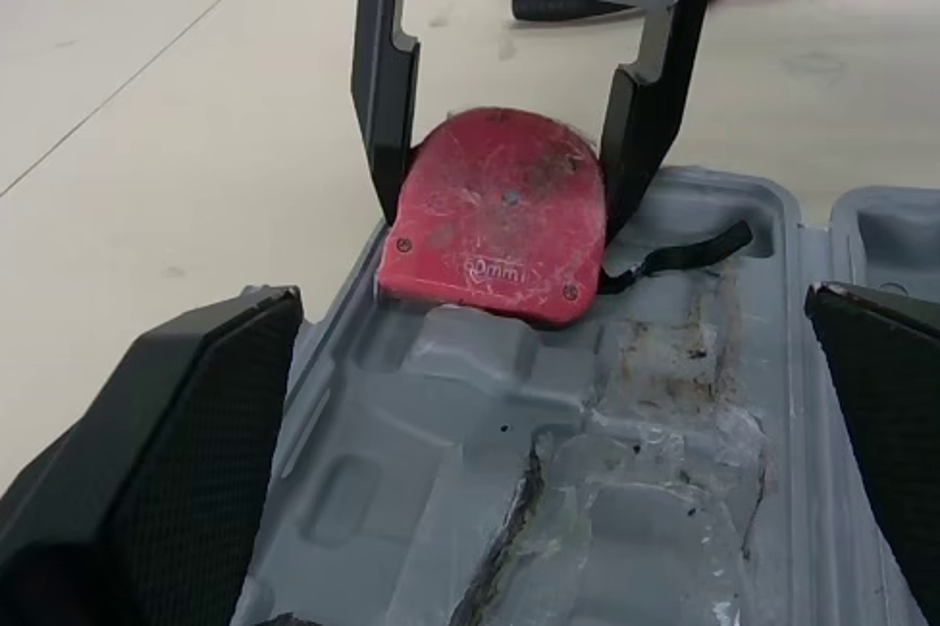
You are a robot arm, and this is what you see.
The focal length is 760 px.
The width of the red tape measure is 0.06 meters.
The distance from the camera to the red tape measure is 0.20 meters.
